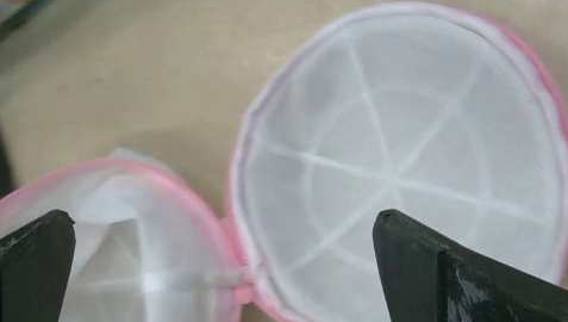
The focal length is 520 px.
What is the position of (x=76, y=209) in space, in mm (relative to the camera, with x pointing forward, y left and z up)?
(296, 124, -29)

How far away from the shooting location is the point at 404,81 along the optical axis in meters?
0.251

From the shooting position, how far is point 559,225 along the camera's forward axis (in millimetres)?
199

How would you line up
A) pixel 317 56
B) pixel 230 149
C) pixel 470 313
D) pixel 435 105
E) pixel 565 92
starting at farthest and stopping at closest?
pixel 230 149
pixel 317 56
pixel 435 105
pixel 565 92
pixel 470 313

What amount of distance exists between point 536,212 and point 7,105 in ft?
1.390

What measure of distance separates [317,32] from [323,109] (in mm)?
44

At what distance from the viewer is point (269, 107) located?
0.889ft

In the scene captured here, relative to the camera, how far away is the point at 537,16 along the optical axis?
228mm

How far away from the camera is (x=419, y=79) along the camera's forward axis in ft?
0.812

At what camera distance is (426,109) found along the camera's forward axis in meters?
0.247

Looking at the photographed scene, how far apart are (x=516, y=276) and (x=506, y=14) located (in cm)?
16.6

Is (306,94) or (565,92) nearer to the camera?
(565,92)

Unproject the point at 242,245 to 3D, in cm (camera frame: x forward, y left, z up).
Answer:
(25.3, 2.1, -4.1)

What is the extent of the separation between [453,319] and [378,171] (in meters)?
0.157

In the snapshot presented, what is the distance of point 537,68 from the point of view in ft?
0.669

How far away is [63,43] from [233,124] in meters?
0.192

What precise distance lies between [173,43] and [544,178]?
9.14 inches

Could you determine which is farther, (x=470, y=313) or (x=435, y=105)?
(x=435, y=105)

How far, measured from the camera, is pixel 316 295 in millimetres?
246

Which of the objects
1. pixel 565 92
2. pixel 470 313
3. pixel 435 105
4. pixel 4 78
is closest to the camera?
pixel 470 313

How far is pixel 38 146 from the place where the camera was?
0.413m

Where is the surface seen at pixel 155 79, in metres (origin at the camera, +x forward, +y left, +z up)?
(0.345, 0.088, 0.055)

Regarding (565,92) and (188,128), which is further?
(188,128)
